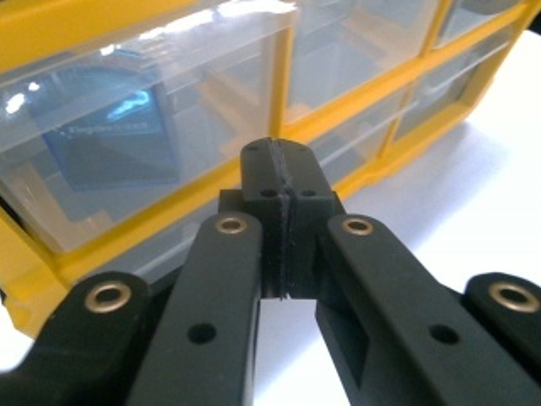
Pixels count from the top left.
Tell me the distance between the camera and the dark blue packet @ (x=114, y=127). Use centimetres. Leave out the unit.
12.0
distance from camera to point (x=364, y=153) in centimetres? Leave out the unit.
29.1
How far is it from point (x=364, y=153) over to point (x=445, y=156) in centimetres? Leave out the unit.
11.4
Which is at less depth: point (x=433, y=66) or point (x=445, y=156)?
point (x=433, y=66)
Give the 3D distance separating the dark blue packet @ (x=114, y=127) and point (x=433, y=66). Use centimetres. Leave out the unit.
21.3
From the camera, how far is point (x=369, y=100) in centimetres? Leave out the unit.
22.2
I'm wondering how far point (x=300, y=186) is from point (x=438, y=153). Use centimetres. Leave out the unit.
30.4
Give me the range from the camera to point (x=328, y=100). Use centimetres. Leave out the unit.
20.4
